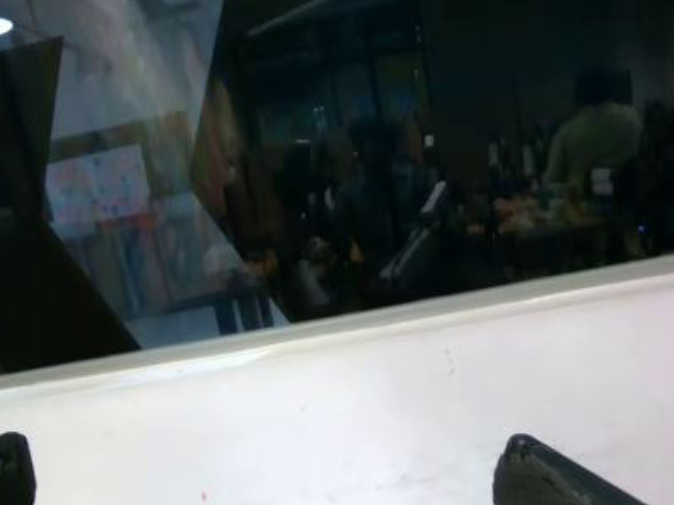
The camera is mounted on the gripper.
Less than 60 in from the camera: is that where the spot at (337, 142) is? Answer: Yep
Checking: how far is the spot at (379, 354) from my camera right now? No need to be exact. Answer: 29 in
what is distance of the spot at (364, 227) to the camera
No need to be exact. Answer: 29 in
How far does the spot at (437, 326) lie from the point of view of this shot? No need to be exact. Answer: 29 in
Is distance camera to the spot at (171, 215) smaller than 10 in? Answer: Nope
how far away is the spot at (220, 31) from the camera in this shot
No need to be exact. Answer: 27 in
